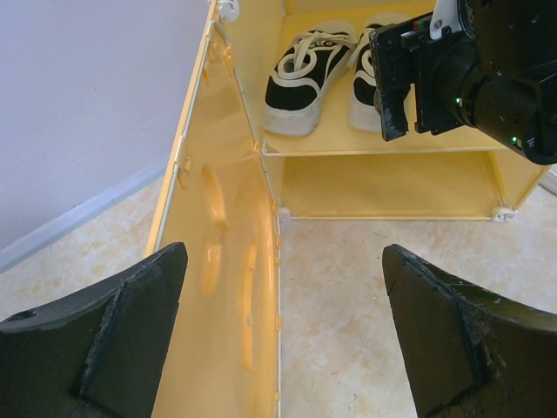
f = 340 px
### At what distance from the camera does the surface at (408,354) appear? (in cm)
roughly 11.9 cm

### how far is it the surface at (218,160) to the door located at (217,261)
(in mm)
roughly 80 mm

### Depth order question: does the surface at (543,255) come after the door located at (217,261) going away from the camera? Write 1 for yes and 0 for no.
1

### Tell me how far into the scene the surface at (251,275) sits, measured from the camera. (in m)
roughly 0.368 m

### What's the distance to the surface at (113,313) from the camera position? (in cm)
roughly 8.8 cm

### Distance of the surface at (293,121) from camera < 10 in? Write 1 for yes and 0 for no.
0

